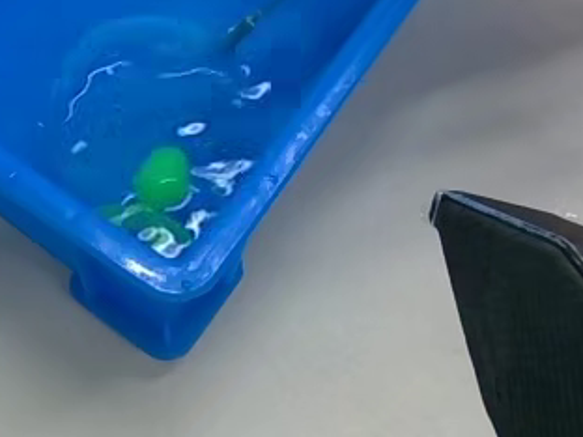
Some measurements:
By my estimate, the spot at (30, 193) is 187 mm from the camera.
The depth of the spot at (497, 415) is 89 mm.
From the lens, the spot at (294, 288) is about 267 mm away.
The spot at (520, 253) is at a depth of 84 mm.
The spot at (497, 415) lies at a distance from the spot at (213, 309) of about 171 mm.
Of the pair the spot at (484, 241) and the spot at (213, 309), the one farther out is the spot at (213, 309).
